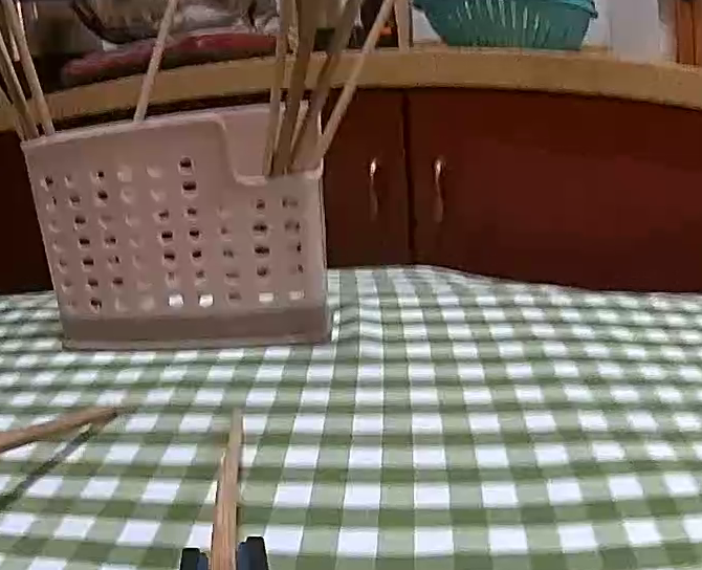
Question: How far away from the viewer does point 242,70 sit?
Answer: 72.0 cm

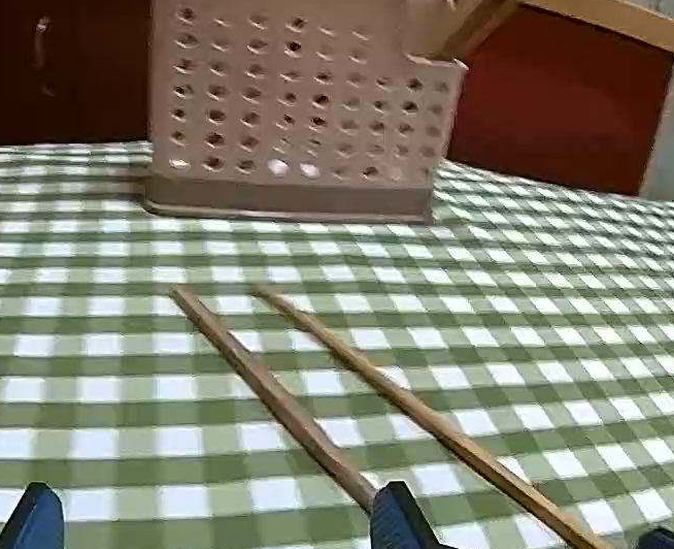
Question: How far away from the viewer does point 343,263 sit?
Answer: 34.5 cm

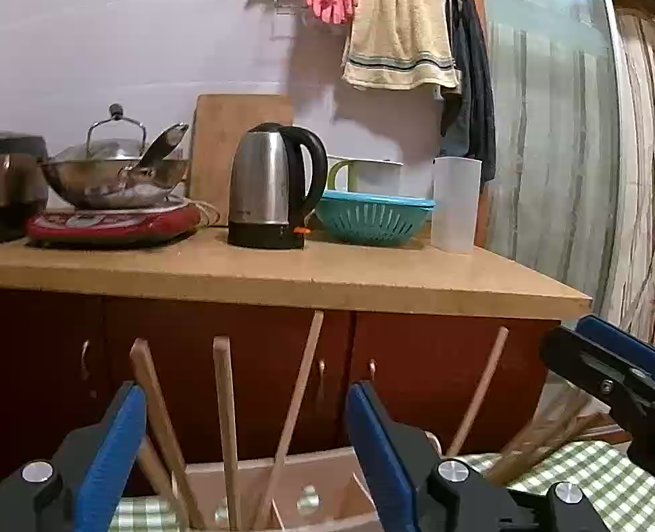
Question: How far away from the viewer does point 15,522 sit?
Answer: 4.6 cm

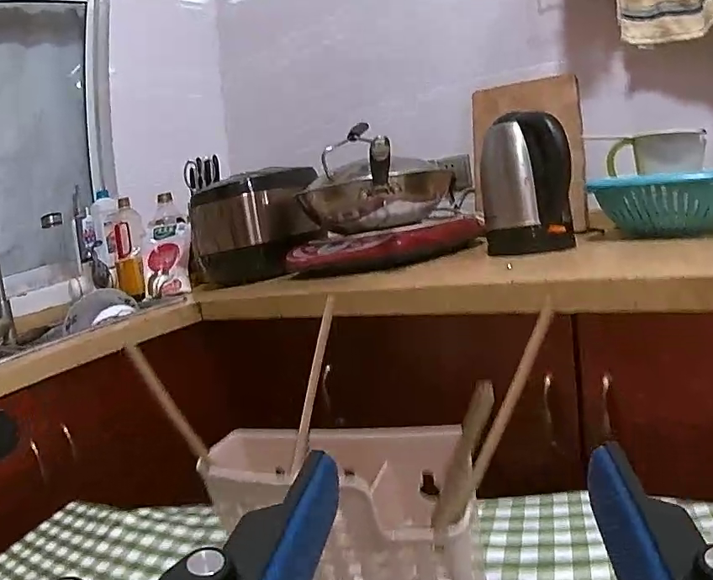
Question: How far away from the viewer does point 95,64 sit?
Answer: 144.9 cm

